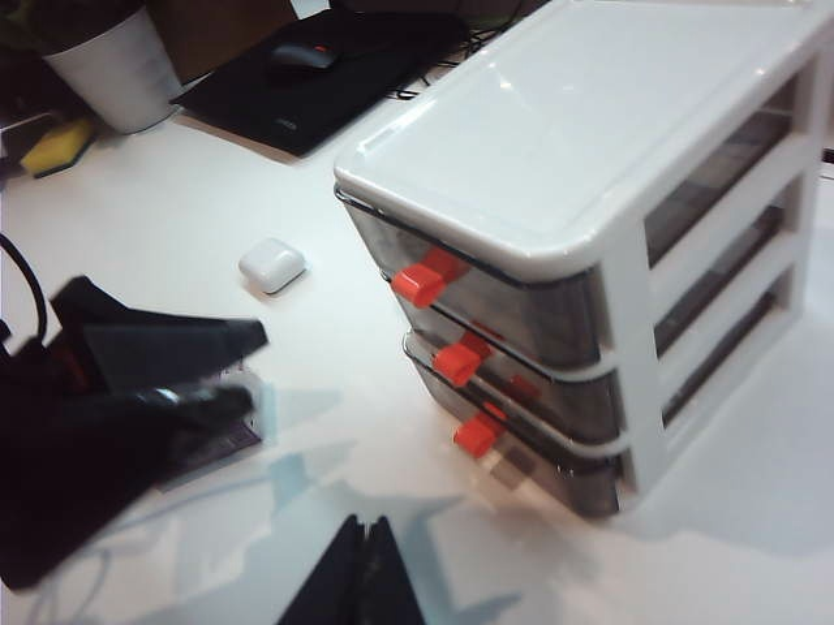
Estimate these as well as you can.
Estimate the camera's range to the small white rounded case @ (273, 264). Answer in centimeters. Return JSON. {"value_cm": 47.3}
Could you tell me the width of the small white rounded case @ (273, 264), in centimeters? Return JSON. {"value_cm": 4.1}
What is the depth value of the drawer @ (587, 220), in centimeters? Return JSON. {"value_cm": 17.8}
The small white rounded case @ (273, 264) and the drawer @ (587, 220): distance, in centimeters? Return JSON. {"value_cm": 34.0}
